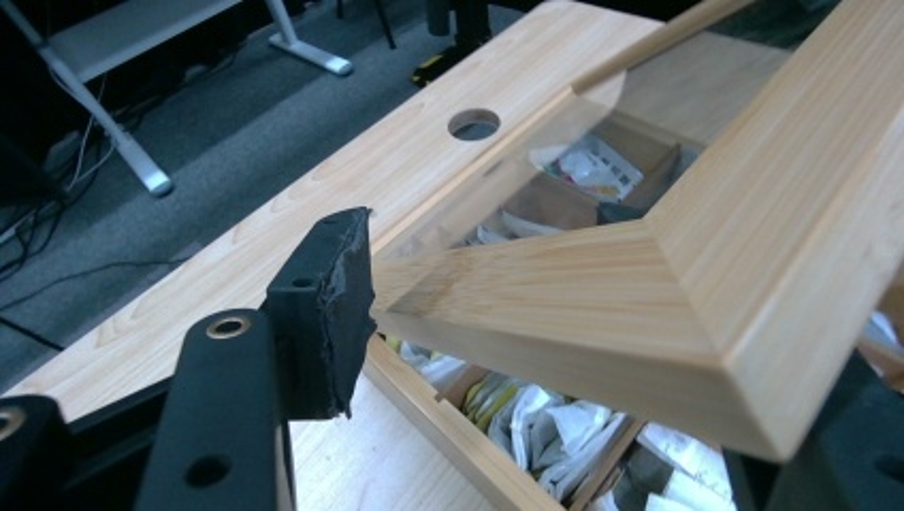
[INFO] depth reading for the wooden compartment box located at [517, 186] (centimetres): 29.6
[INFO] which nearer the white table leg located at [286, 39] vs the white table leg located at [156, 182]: white table leg located at [156, 182]
